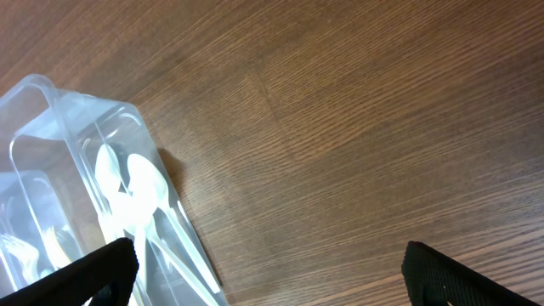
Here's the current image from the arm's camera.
The depth at the surface at (307, 65) is 9.6 in.
From where the picture was taken, the surface at (355, 166) is about 9.3 in away.
The depth at the surface at (496, 202) is 8.2 in.
Of the surface at (153, 169) and the surface at (320, 70), the more distant from the viewpoint is the surface at (153, 169).
Of the pair the surface at (55, 200) and the surface at (334, 175), the one farther out is the surface at (55, 200).
